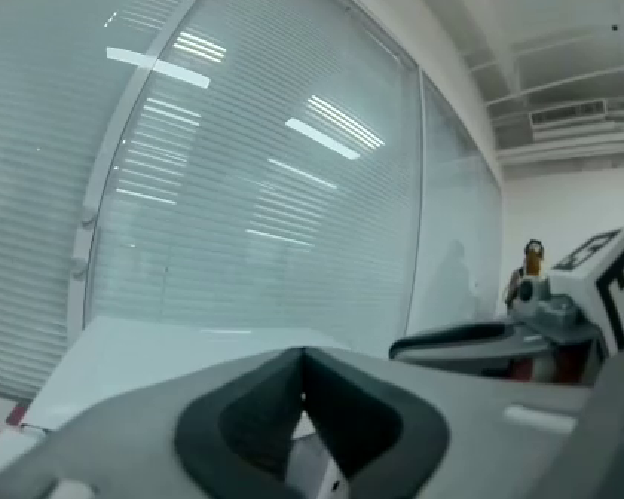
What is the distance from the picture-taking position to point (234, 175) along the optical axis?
0.515 metres

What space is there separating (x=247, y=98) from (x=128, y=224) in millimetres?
449

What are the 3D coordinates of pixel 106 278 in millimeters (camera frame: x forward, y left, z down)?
(340, 406, 63)

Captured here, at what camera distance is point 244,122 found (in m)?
0.527

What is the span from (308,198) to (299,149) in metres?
0.153

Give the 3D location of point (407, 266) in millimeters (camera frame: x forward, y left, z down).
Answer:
(1030, -453, 82)

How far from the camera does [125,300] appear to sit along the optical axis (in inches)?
14.44

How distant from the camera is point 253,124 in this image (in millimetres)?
543

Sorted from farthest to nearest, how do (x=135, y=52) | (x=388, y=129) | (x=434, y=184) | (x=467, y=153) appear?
(x=467, y=153) → (x=434, y=184) → (x=388, y=129) → (x=135, y=52)

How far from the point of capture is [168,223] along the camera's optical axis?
0.421 m

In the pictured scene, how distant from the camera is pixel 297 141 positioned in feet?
2.088

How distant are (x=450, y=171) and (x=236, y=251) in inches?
60.57

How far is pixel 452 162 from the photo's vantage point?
1421 mm

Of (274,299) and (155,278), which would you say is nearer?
(155,278)

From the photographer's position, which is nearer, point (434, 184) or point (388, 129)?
point (388, 129)

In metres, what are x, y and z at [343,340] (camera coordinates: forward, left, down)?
(0.782, -0.118, 0.329)

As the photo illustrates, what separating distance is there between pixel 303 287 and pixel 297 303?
0.052 meters

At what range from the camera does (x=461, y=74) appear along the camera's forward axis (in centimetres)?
177.8

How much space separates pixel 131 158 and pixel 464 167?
6.812 feet

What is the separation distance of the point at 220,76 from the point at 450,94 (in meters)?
1.940

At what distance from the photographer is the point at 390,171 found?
3.063 feet

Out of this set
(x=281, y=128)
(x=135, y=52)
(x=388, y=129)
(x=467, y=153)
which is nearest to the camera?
(x=135, y=52)

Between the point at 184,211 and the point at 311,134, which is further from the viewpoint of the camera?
the point at 311,134
